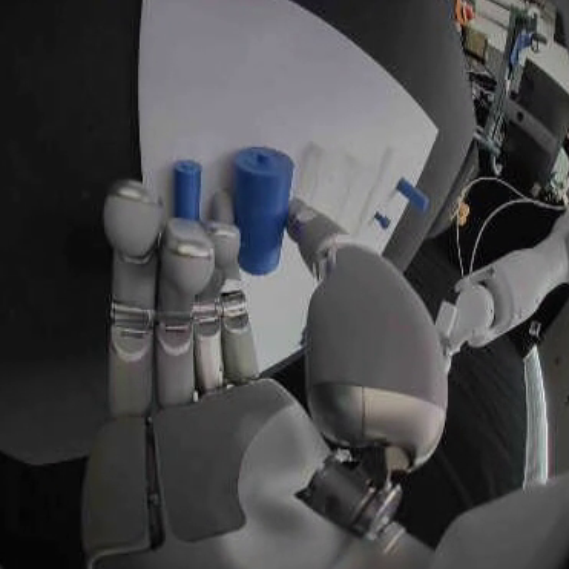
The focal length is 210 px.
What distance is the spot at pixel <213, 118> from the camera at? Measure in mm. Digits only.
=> 87
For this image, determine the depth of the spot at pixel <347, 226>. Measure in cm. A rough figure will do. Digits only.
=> 23
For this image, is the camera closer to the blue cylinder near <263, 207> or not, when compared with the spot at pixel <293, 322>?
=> Yes
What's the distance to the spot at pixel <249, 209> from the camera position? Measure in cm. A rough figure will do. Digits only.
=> 11
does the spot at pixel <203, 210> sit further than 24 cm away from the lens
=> No
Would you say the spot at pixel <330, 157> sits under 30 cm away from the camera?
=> Yes
